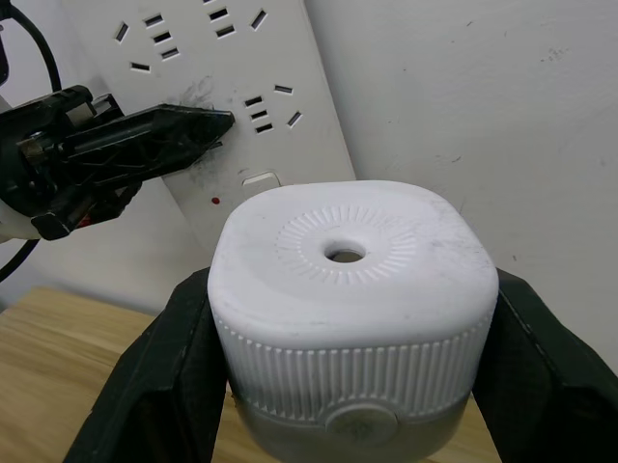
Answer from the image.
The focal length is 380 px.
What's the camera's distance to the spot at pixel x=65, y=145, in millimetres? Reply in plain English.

Along the camera's viewing axis, the spot at pixel x=65, y=145 is 160 millimetres out.

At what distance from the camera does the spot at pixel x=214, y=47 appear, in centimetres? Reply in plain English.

The distance between the lens and the spot at pixel x=214, y=47 is 16.4 centimetres.

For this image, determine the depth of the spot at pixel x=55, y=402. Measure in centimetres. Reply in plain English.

The camera sees the spot at pixel x=55, y=402 at a depth of 37.7 centimetres.

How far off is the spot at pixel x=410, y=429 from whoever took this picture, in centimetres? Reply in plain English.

The camera sees the spot at pixel x=410, y=429 at a depth of 6.9 centimetres.

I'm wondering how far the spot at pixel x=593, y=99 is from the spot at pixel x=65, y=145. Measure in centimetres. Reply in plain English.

The spot at pixel x=65, y=145 and the spot at pixel x=593, y=99 sit about 24.3 centimetres from each other.

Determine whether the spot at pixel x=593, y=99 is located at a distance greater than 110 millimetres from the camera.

yes

